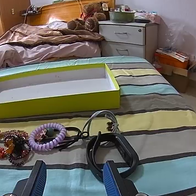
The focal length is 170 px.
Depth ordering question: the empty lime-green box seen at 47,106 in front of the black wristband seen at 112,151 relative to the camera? no
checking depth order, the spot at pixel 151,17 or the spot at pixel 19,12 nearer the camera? the spot at pixel 151,17
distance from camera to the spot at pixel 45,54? about 1.041 m
